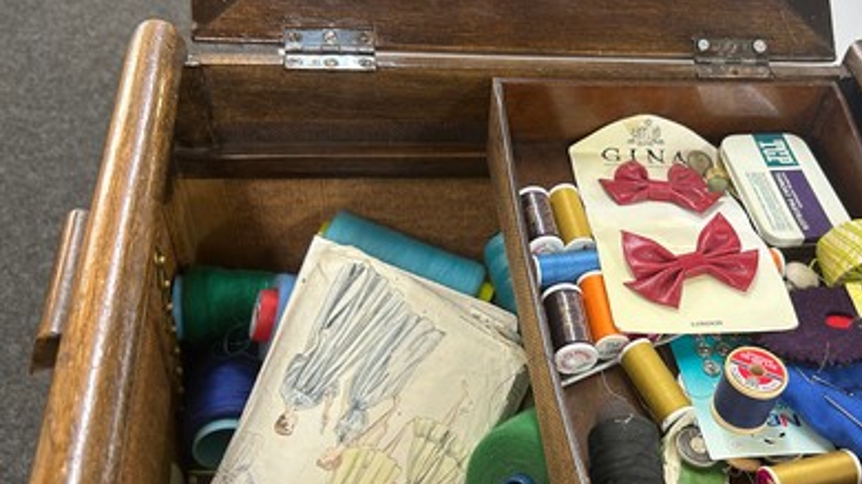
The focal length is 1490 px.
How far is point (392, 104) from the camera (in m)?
0.793
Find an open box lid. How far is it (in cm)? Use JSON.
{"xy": [513, 5], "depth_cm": 78.1}
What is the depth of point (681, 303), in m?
0.714
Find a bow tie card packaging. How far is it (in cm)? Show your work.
Position in the image: (673, 235)
Endpoints: (595, 131), (745, 332)
Span in the image = √((745 − 595)² + (332 − 131)²) = 251 px
Real span ≈ 12.5 cm
Depth = focal length × real span / span in the image = 1490 × 12.5 / 251 = 74.2 cm
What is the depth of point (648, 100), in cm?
80.0
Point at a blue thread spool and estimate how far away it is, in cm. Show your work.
Position in the image: (407, 253)
Endpoints: (330, 222), (482, 283)
Span in the image = √((482 − 330)² + (283 − 222)²) = 164 px
Real span ≈ 9.2 cm
Depth = focal length × real span / span in the image = 1490 × 9.2 / 164 = 83.6 cm
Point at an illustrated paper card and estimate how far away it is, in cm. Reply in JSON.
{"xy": [356, 427], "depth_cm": 74.0}
